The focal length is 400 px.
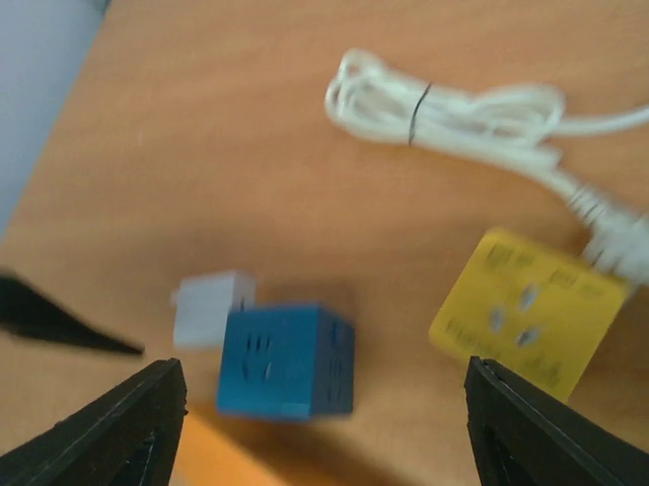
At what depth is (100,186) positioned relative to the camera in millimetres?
456

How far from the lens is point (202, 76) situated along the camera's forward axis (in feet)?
1.48

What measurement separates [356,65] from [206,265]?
0.20 meters

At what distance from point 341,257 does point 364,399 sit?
9.6 cm

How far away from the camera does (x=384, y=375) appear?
0.24 m

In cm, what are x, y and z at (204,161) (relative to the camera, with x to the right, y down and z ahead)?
(-11.6, -7.8, 39.3)

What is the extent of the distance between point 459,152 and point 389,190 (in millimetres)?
57

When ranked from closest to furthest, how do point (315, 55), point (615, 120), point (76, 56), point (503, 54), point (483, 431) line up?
point (483, 431) → point (615, 120) → point (503, 54) → point (315, 55) → point (76, 56)

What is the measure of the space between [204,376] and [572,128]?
0.958 ft

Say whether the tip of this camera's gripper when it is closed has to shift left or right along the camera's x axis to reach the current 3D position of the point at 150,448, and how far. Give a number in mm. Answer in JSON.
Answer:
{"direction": "left", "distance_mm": 36}

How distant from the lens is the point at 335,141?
1.084 feet

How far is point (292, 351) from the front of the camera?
0.21m

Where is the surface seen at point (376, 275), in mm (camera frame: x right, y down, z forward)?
(37, 24, 270)

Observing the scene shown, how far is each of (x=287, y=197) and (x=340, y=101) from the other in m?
0.09

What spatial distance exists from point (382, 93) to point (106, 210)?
32.3cm

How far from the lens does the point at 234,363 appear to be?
222 millimetres

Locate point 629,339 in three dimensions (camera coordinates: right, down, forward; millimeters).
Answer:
(155, 50, 199)

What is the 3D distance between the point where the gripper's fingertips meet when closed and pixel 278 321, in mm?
127

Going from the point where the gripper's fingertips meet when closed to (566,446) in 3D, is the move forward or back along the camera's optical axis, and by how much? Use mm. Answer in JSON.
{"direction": "back", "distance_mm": 37}

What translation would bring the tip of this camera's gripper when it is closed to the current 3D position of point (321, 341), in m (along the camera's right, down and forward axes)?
(0.000, 0.021, 0.118)

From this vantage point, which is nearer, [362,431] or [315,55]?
[362,431]

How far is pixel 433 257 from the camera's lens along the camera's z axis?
0.848 ft

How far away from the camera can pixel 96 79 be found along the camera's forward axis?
0.57m

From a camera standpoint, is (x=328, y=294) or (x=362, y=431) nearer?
(x=362, y=431)

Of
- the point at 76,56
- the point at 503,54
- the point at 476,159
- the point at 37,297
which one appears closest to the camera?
the point at 37,297

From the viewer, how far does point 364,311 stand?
0.868 feet

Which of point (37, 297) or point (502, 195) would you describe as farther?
point (502, 195)
